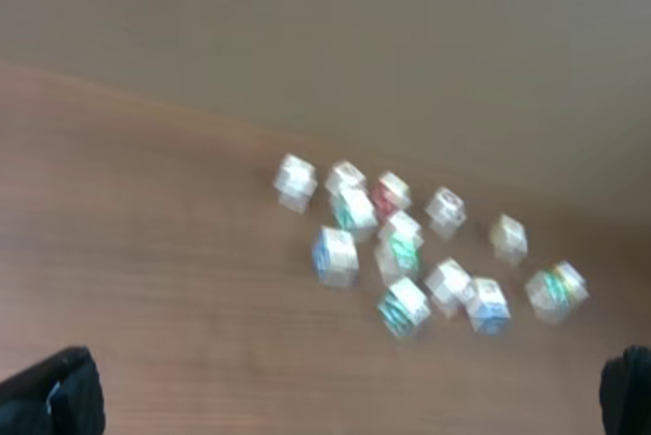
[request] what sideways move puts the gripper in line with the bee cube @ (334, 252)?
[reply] left by 2.4 cm
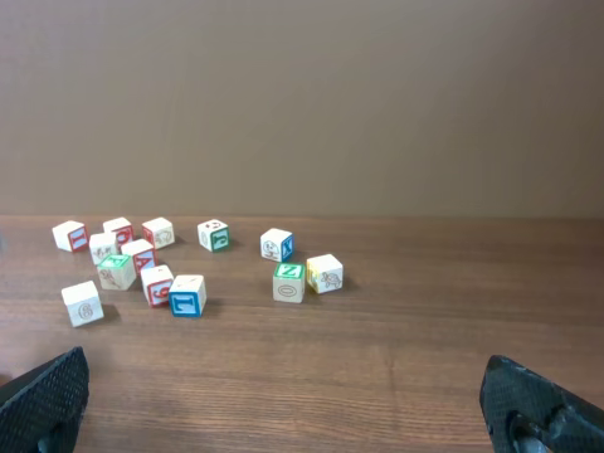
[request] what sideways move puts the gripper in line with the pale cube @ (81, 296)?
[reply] left by 20.3 cm
